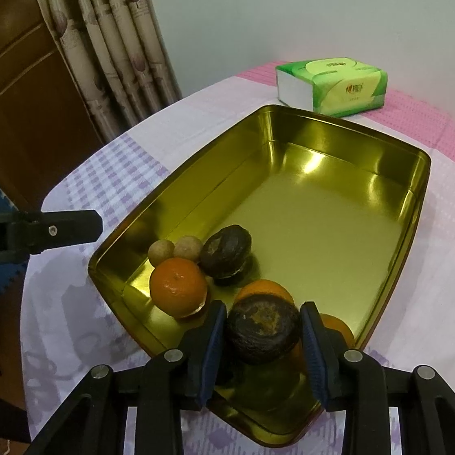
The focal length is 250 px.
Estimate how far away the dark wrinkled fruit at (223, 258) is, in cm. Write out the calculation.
Actual size ≈ 4.1 cm
Edge pixels: (207, 275), (250, 234)
Size in pixels = √((250 - 207)² + (275 - 234)²) = 59 px
Distance from the camera = focal length · actual size / size in pixels = 250 · 4.1 / 59 = 17.4 cm
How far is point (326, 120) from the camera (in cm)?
21.6
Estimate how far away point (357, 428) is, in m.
0.05
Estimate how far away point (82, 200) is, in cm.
28.0
